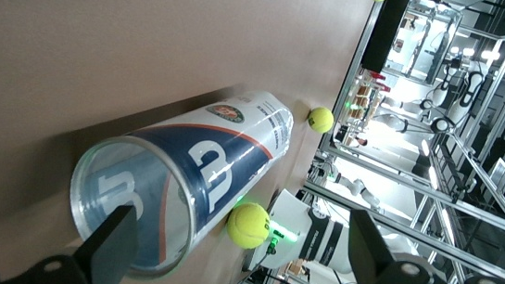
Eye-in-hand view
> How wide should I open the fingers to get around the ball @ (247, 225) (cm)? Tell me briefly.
The real-world width of the ball @ (247, 225) is close to 6.3 cm.
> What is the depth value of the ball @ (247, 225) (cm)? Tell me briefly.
From the lens, the ball @ (247, 225) is about 53.0 cm away.
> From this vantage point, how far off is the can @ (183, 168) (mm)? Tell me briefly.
The camera is separated from the can @ (183, 168) by 189 mm.
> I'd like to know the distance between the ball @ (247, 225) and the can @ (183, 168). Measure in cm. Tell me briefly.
Measured point to point, the ball @ (247, 225) and the can @ (183, 168) are 37.6 cm apart.
